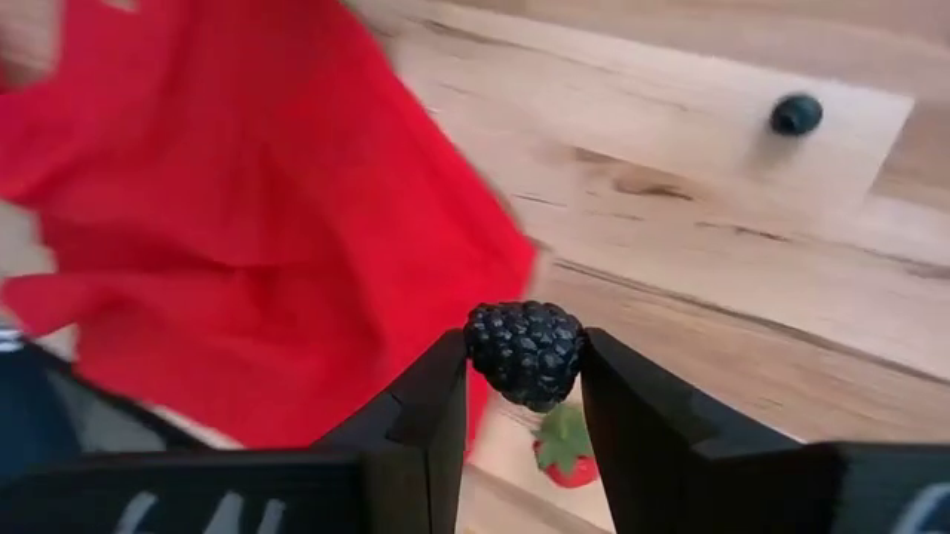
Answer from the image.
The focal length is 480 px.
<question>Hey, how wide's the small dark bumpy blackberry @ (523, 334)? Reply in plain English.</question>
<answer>0.025 meters or so.</answer>
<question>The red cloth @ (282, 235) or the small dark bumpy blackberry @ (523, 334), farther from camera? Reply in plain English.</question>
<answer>The more distant is the red cloth.</answer>
